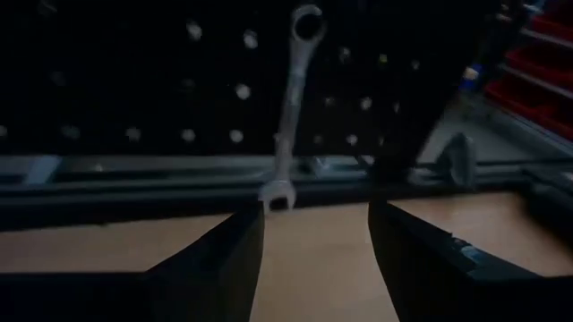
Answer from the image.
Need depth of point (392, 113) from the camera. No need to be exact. 25cm.
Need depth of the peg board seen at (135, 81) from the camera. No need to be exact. 17cm.
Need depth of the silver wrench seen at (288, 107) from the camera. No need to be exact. 20cm.
